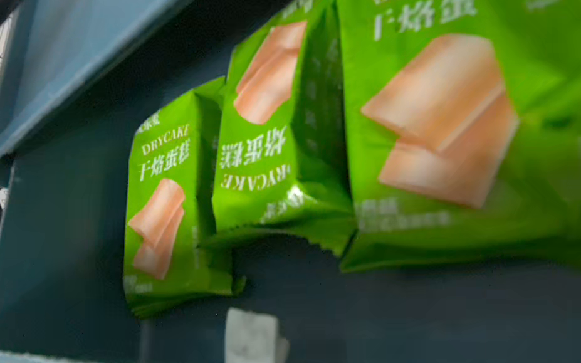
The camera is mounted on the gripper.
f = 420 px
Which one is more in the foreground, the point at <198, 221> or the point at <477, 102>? the point at <477, 102>
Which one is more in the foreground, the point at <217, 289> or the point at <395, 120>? the point at <395, 120>
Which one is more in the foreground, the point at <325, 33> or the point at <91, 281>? the point at <325, 33>
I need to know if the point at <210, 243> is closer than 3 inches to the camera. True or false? false
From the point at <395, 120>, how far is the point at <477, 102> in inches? 0.6 inches
